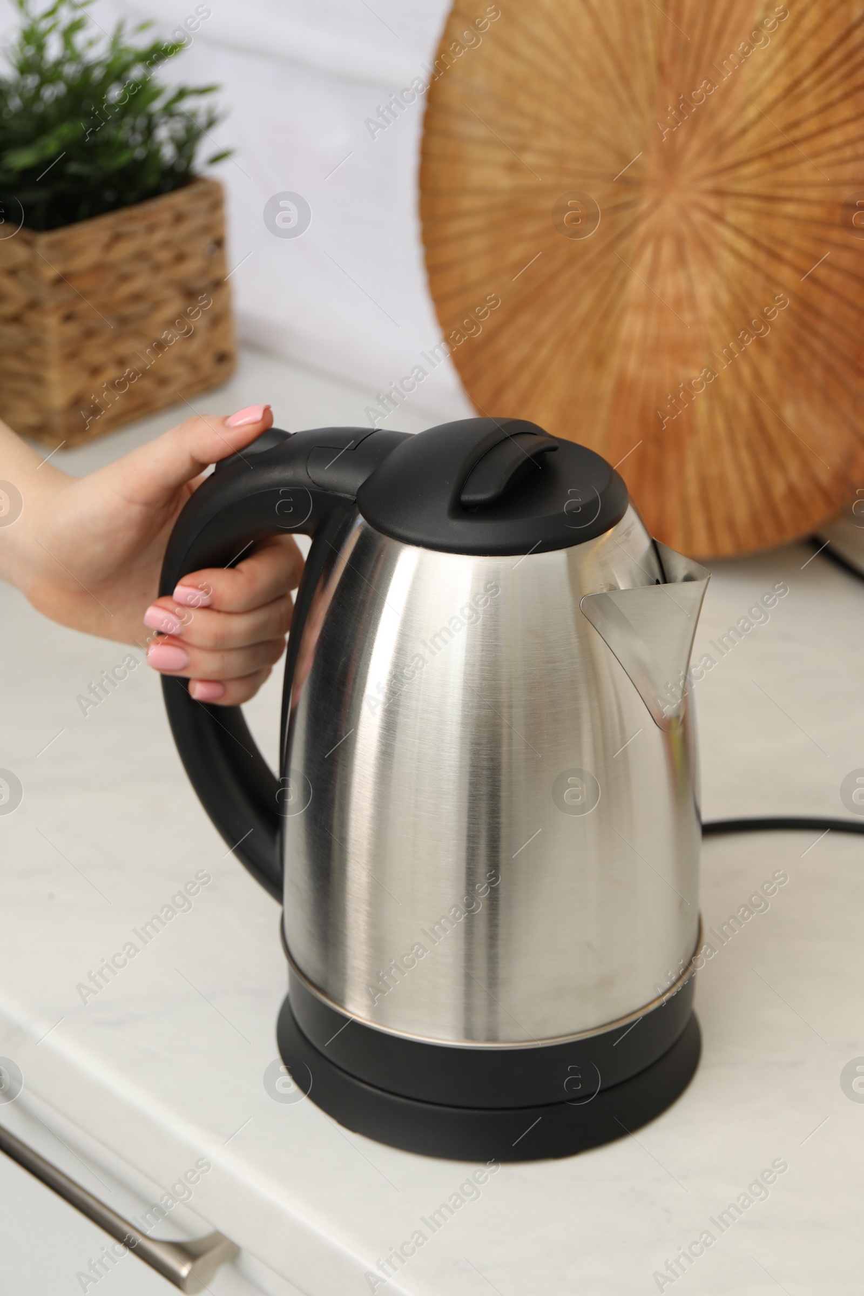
### From end to end, how long is the electric kettle seen at <466, 782>? Round it. Reply in plain English.
Looks like 0.25 m.

### Checking: how far is the kettle spout seen at <654, 633> from the electric kettle seen at <466, 782>? Round it. Reply in plain English.
roughly 0.08 m

### Could you tell me how long the black kettle lid seen at <491, 489> is in the real world? Round it. Reply in plain English.
That's around 0.09 m.

